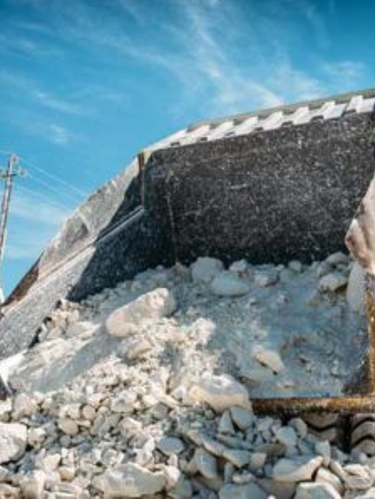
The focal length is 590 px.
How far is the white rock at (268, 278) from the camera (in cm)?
379.9
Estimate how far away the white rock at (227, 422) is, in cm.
265.1
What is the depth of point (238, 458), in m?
2.512
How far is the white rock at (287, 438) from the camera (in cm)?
260.0
